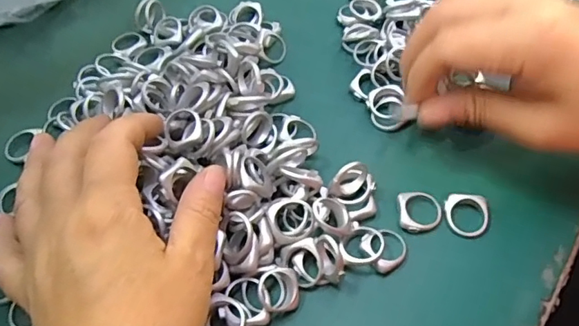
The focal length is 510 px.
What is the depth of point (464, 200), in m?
0.256
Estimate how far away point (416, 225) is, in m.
0.258
